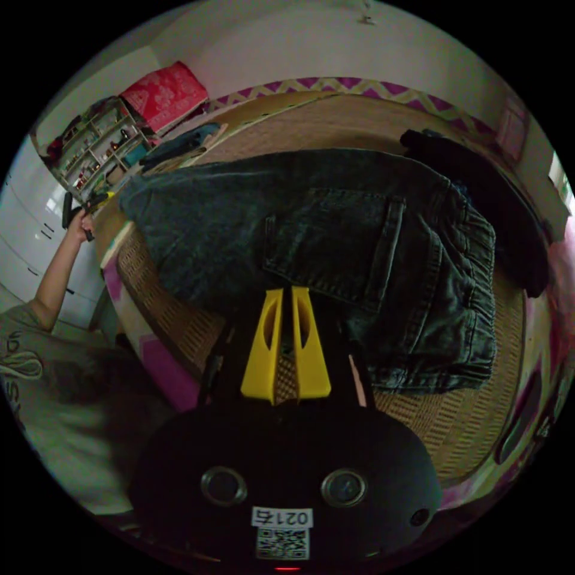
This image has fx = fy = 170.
Query: Guess how far the spot at (271,257) is from the lens.
A) 13.4 cm
B) 24.1 cm
Result: B
Query: Let me know the depth of the spot at (172,405).
A) 39.7 cm
B) 20.9 cm
C) 11.0 cm
Result: B
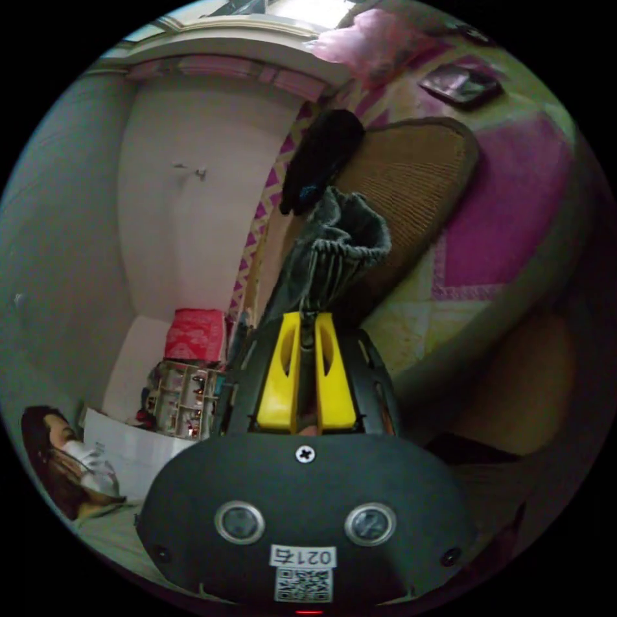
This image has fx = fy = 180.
Query: Guess how far the spot at (209,354) is from the lens.
A) 386.6 cm
B) 273.4 cm
Result: B
Query: Let me know the depth of the spot at (238,273).
A) 260.8 cm
B) 454.2 cm
Result: A
